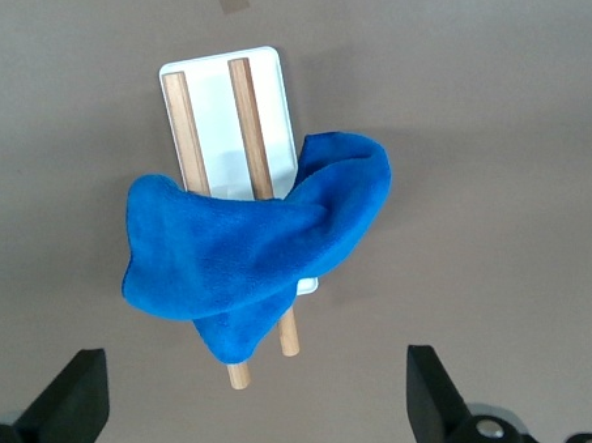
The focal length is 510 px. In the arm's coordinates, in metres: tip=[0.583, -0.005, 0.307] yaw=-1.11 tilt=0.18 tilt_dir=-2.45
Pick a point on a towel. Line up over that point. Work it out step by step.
Towel: pixel (216, 263)
Where the gripper would land: (264, 176)
Offset right in the image ≈ -0.032 m
Offset up in the image ≈ -0.043 m
Image right, in the arm's axes = (cos(yaw), sin(yaw)) = (cos(-1.11), sin(-1.11)) = (0.445, -0.896)
Image up, in the arm's axes = (-sin(yaw), cos(yaw)) = (0.896, 0.445)
Move = offset right × image right + offset up × image up = -0.032 × (0.445, -0.896) + (-0.043) × (0.896, 0.445) = (-0.053, 0.010) m
New position = tip + move = (0.583, -0.005) + (-0.053, 0.010) = (0.530, 0.005) m
Length of the move = √((-0.053)² + 0.010²) = 0.054 m
Lined up already (within 0.02 m)? 0.054 ≥ 0.02, so no
